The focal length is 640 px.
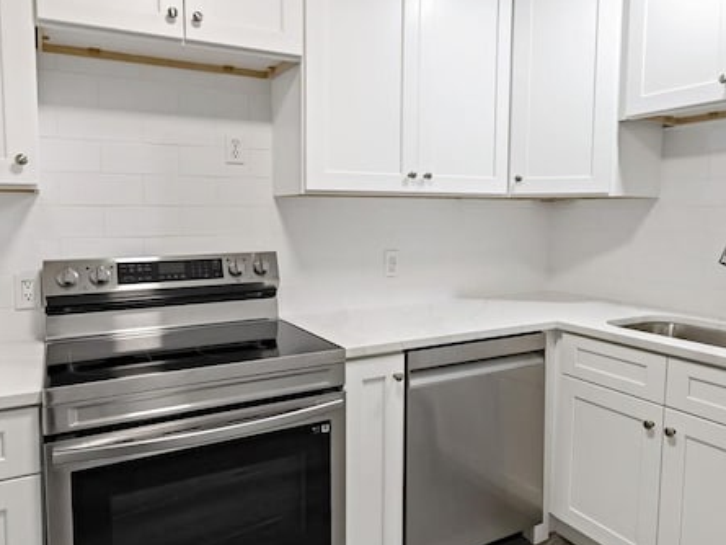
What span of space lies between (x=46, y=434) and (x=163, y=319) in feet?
2.16

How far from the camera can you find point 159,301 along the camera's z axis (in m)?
2.09

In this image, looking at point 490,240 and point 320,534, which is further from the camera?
point 490,240

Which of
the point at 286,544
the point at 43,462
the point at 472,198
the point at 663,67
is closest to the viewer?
the point at 43,462

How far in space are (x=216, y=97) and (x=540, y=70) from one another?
125cm

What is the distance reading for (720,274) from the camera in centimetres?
239

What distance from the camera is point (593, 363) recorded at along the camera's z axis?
7.21 ft

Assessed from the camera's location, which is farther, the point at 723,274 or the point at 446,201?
the point at 446,201

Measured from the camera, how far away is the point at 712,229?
7.94 feet

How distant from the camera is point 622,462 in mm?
2103

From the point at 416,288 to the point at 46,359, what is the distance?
1499 mm

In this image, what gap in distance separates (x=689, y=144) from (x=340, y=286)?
1502mm

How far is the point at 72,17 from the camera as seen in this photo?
5.80 ft

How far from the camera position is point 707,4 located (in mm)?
2111

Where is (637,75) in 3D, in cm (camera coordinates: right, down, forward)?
(102, -73, 234)

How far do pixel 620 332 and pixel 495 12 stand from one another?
130 centimetres

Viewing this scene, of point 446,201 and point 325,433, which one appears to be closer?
point 325,433

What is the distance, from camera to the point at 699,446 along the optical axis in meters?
1.84

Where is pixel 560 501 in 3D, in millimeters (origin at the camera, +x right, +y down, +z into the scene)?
(750, 870, 2365)

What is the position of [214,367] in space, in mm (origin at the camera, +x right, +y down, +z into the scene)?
(-382, 247, 1651)

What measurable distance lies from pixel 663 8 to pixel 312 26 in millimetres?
1255

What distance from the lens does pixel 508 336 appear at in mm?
2220

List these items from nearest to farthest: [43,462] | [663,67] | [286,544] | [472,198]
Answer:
1. [43,462]
2. [286,544]
3. [663,67]
4. [472,198]
